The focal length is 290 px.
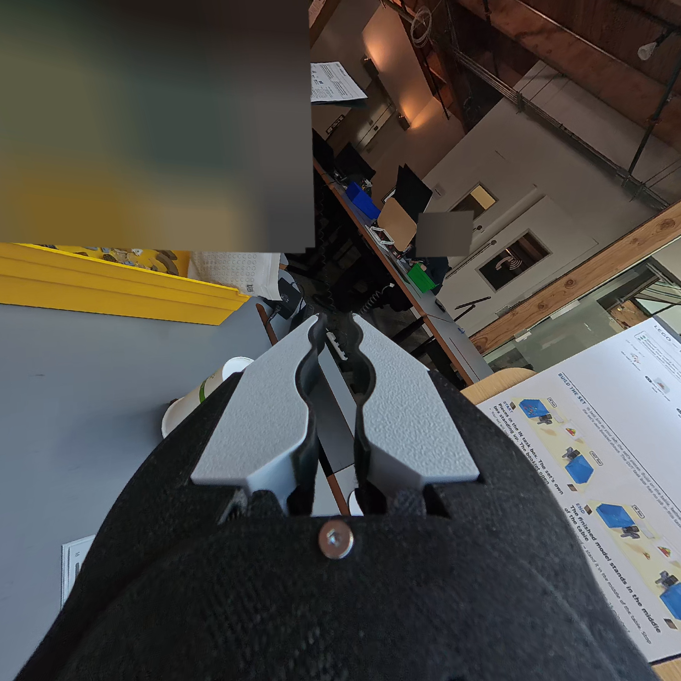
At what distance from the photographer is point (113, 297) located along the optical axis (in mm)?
350

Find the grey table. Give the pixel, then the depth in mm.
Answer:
[73, 405], 294 mm

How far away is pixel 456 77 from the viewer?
490.4 centimetres

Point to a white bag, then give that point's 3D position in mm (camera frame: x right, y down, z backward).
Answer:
[236, 272], at (-158, -102, -433)

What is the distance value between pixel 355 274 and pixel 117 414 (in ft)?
7.456

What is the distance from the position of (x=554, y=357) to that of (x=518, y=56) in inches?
171.51

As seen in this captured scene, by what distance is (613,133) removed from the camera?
3445 millimetres

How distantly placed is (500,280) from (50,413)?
4781 millimetres

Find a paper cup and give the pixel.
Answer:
(206, 390)

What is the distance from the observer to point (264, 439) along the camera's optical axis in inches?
2.85

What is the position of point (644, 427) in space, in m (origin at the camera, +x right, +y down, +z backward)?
(0.360, 0.104, -0.338)

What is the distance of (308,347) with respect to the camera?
106mm

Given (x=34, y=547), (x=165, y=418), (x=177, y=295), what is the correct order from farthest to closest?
(x=177, y=295) > (x=165, y=418) > (x=34, y=547)

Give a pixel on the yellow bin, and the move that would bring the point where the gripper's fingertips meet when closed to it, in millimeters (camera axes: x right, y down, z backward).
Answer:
(110, 291), offset (-271, -45, -186)

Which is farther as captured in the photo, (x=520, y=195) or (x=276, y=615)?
(x=520, y=195)

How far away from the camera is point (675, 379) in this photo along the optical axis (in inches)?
14.48

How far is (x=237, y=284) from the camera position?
43.3cm

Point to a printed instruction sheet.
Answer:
(608, 460)

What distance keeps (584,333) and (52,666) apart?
14.415 feet

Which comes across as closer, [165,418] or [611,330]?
[165,418]

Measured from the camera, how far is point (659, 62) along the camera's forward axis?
105.55 inches

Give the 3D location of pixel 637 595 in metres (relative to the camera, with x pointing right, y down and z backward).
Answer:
(0.310, 0.266, -0.298)
